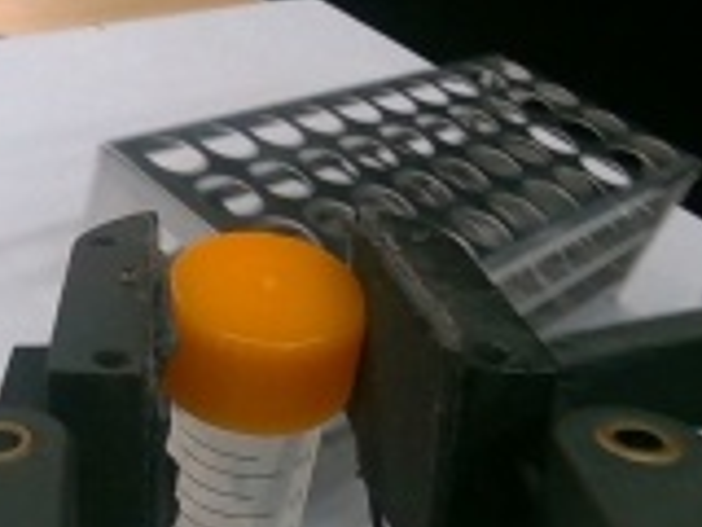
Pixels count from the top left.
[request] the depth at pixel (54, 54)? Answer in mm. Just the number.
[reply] 478
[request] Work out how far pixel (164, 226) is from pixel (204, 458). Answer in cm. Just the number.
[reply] 18.0
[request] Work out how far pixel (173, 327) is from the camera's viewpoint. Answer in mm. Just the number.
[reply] 94
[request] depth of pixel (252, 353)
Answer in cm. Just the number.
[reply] 9.4
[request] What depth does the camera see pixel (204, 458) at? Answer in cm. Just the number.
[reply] 10.1
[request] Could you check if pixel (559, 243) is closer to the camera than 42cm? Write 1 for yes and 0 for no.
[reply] 1
